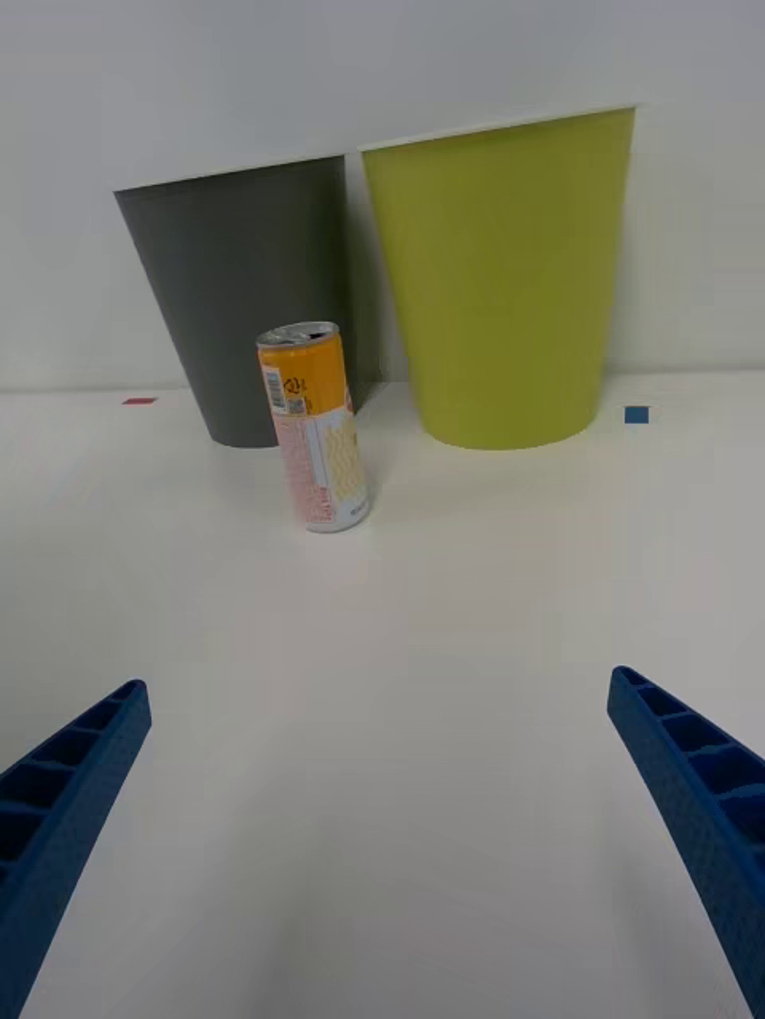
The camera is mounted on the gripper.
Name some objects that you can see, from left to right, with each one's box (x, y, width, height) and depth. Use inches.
dark gray bin: [116, 156, 247, 291]; 18.8 in
orange and white can: [257, 322, 113, 210]; 14.6 in
yellow-green bin: [362, 107, 272, 342]; 16.4 in

